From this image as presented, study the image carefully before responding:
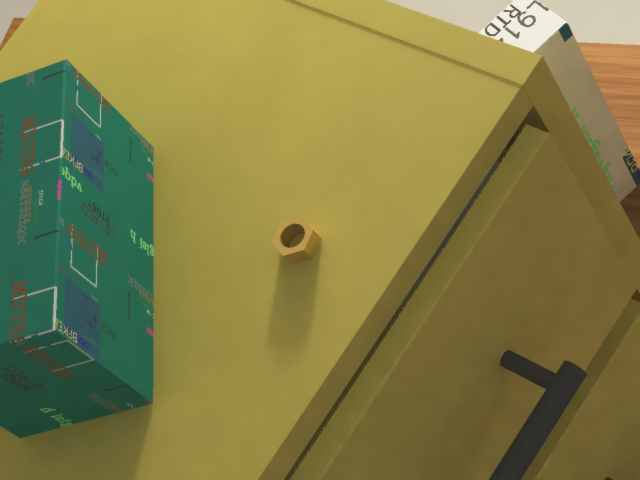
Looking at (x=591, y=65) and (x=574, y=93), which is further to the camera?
(x=591, y=65)

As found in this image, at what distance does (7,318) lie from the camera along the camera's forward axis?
544mm

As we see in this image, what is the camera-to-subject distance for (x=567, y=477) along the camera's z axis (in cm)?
72.3

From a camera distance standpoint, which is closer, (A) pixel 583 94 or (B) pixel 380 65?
(B) pixel 380 65

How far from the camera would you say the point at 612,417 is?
0.736 meters

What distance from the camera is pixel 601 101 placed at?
33.92 inches

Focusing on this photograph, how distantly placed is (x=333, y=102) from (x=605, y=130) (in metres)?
0.306

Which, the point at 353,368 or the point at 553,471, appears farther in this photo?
the point at 553,471

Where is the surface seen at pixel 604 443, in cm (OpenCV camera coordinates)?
(14.3, 10.2, 74.1)

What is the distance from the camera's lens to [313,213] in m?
0.599

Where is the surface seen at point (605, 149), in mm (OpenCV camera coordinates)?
(173, -55, 893)

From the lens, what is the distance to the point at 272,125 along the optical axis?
631mm

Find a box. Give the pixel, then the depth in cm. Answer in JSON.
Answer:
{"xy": [72, 254], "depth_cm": 55.9}

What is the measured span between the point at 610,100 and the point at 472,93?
1.331 feet

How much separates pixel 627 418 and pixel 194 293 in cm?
26.2

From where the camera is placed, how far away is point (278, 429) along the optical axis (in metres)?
0.558

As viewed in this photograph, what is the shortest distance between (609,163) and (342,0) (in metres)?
0.312

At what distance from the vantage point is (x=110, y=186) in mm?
604
